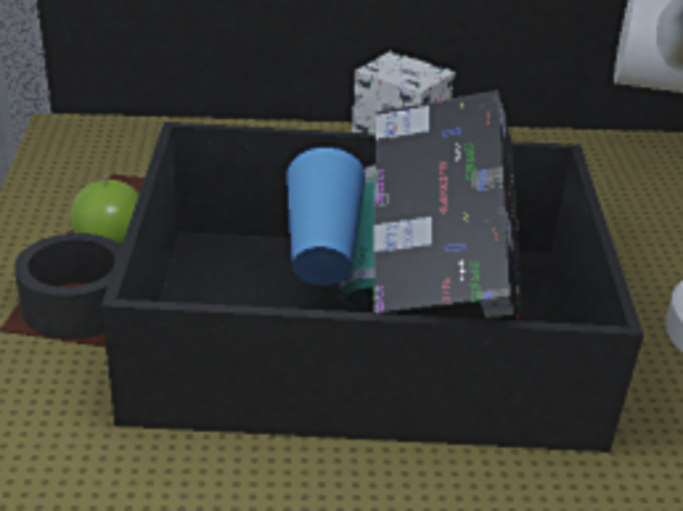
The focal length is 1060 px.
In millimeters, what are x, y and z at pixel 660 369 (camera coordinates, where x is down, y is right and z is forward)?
(103, 285, 942)

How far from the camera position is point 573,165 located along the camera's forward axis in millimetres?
1013

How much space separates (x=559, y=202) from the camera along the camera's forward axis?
1.05 metres

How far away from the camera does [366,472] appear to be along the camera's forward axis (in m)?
0.81

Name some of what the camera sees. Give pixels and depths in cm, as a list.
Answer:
- cup (324, 213): 87.3 cm
- box (446, 210): 80.8 cm

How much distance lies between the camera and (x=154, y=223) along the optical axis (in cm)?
94.1

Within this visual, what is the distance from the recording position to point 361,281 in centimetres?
90.8

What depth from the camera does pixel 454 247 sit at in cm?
79.0

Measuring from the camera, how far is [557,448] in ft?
2.77

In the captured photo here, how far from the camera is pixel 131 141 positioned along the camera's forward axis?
1.25 meters

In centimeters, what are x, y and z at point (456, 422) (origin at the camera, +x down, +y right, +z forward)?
(13.3, 9.1, 82.9)
